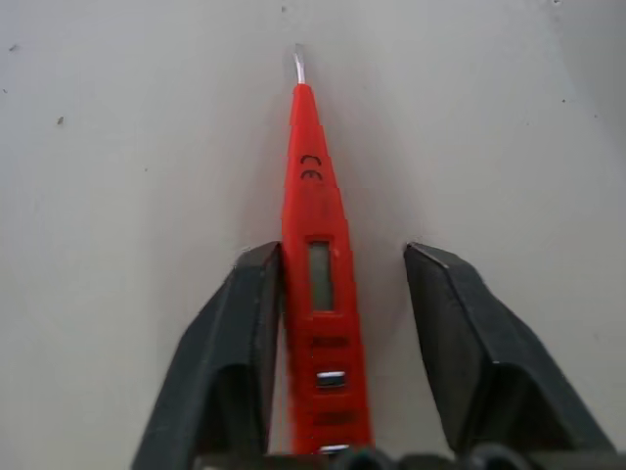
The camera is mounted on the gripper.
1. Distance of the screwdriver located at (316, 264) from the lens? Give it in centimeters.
About 9.1 centimeters.
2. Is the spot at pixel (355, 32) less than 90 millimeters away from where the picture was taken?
No.
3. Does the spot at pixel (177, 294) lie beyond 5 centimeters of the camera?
Yes.
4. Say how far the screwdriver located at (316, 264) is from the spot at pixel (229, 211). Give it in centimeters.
About 3.0 centimeters.
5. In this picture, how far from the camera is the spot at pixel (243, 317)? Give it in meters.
About 0.068 meters.
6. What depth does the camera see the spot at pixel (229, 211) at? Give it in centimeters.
About 10.5 centimeters.
